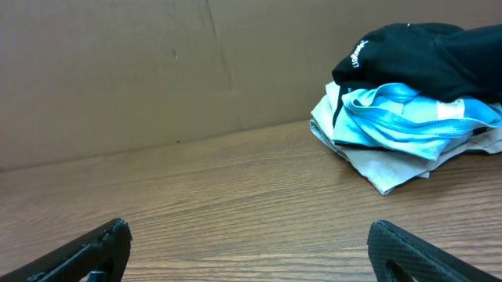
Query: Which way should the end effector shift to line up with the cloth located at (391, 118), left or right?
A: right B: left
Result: A: right
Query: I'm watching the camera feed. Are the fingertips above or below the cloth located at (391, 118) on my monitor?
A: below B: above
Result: A: below
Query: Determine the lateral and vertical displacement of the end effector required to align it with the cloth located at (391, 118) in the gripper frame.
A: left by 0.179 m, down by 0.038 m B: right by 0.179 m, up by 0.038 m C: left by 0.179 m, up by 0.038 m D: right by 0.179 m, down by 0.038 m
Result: D: right by 0.179 m, down by 0.038 m
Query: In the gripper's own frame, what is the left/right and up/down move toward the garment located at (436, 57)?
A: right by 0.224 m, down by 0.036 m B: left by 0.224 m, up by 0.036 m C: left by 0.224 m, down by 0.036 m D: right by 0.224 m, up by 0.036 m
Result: D: right by 0.224 m, up by 0.036 m
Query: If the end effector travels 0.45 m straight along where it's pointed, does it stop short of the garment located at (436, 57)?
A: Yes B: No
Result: B: No
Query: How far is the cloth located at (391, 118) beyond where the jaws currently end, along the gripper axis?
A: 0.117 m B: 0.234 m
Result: B: 0.234 m
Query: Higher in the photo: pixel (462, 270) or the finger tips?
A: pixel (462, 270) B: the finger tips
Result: B: the finger tips
